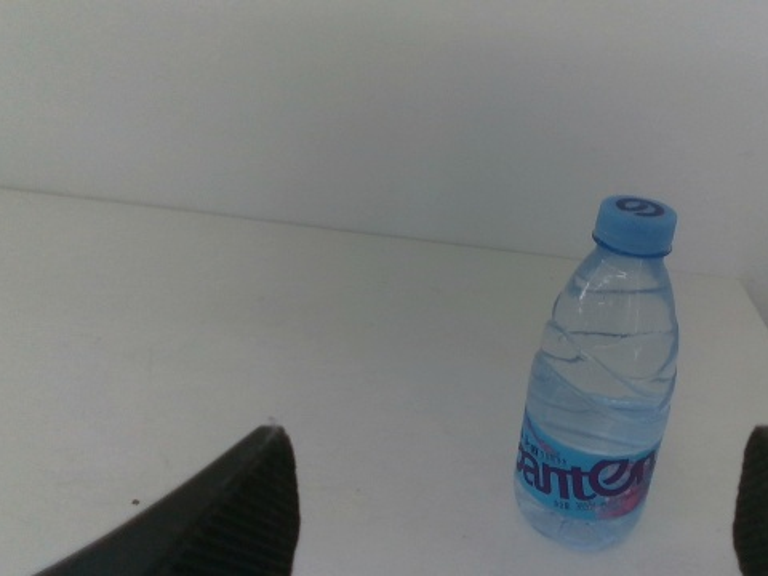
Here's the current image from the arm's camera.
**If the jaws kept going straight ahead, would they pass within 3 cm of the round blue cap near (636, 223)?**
no

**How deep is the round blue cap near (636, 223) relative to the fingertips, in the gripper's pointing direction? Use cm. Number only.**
17.2

